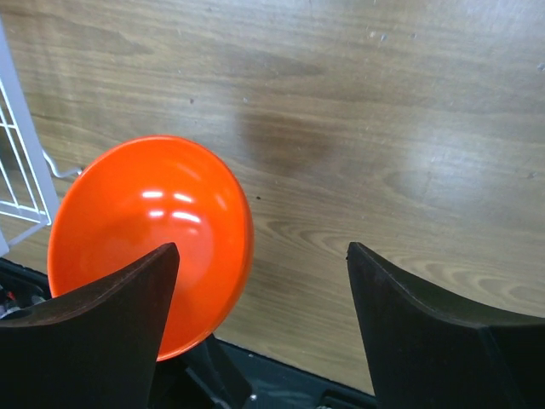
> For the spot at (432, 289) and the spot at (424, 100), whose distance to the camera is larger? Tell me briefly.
That would be the spot at (424, 100).
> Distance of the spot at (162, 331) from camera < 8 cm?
No.
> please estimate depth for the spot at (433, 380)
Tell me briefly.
I'd estimate 6.7 cm.
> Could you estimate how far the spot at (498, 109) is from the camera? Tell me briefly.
That's 20.5 cm.
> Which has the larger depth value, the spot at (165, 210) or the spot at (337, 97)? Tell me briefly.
The spot at (337, 97) is the farther one.
